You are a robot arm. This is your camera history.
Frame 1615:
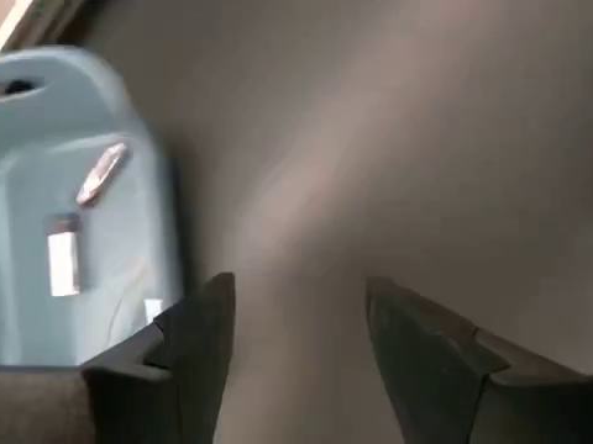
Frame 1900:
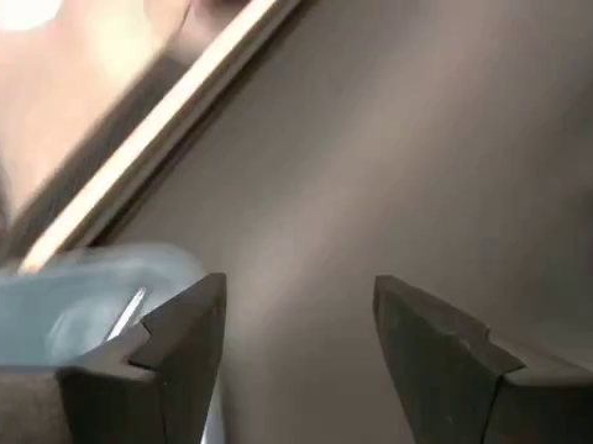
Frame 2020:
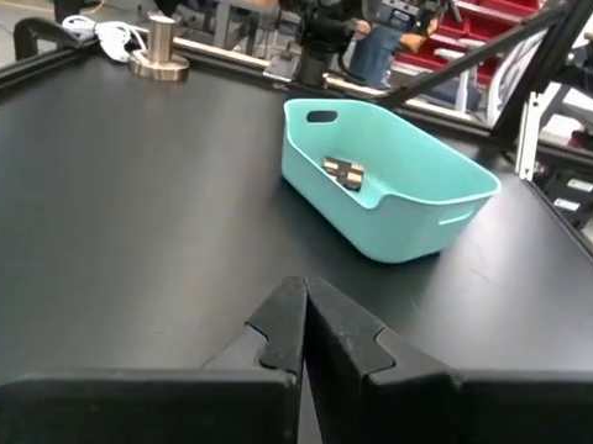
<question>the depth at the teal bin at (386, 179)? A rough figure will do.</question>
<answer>About 55 centimetres.</answer>
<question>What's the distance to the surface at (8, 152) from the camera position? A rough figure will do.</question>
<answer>About 39 centimetres.</answer>
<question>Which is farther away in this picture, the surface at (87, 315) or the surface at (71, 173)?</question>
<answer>The surface at (71, 173).</answer>
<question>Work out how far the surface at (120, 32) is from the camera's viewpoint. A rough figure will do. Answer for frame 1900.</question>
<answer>About 40 centimetres.</answer>
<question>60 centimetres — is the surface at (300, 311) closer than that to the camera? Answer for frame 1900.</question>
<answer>Yes.</answer>
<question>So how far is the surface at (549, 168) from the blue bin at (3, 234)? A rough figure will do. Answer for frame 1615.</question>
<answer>About 33 centimetres.</answer>
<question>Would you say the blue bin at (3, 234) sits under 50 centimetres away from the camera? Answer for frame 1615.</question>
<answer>Yes.</answer>
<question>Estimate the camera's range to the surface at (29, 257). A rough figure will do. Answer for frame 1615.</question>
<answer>About 25 centimetres.</answer>
